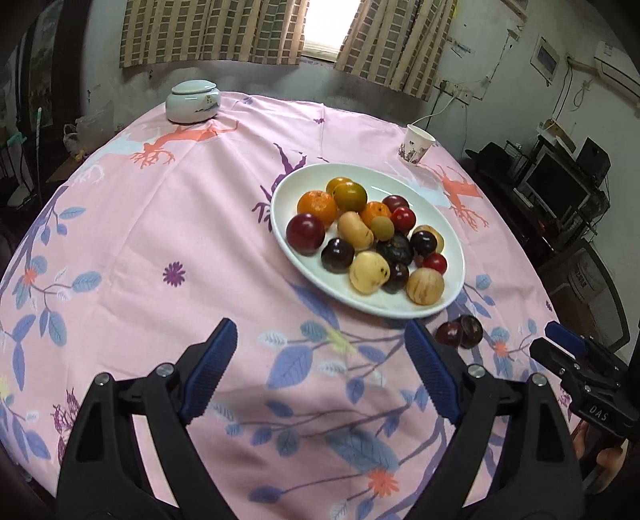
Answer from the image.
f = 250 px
What depth does the camera see the spot at 161,254 at?
[1] 476mm
[2] 104mm
[3] 49mm
[4] 223mm
[4]
What is the depth separation between the spot at 280,347 and the spot at 185,152, the farther of the two?
[1] 160mm
[2] 310mm
[1]
What's the distance between the spot at 352,244 and the spot at 280,347?
[1] 68mm
[2] 131mm
[3] 250mm
[2]
What's the camera's distance to the spot at 176,398?
[1] 59mm
[2] 198mm
[3] 108mm
[1]
